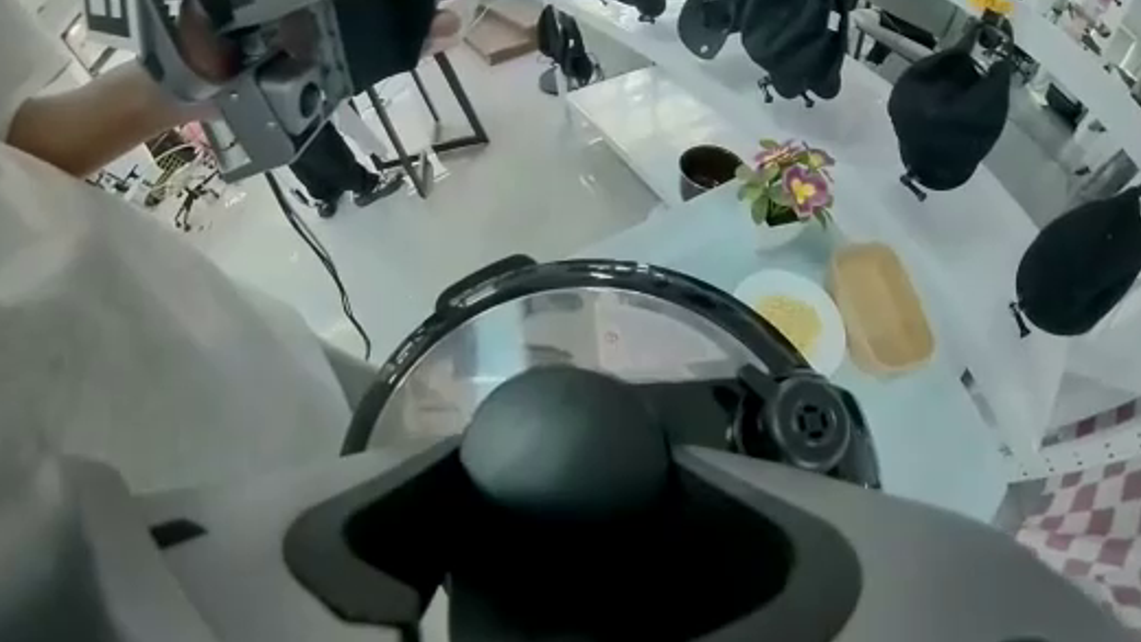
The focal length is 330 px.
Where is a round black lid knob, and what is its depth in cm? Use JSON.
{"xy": [557, 430], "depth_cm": 7.3}
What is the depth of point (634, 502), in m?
0.07
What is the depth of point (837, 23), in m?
0.32
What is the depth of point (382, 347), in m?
1.19
